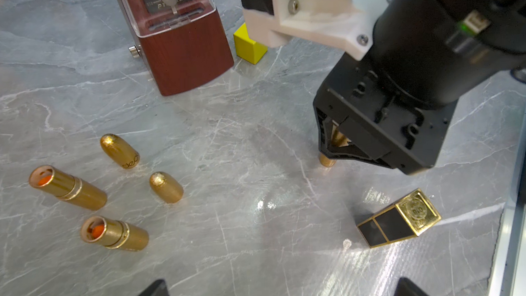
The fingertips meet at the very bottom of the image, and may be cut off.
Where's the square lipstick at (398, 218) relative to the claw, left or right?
Right
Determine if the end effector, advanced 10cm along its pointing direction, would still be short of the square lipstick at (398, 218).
No
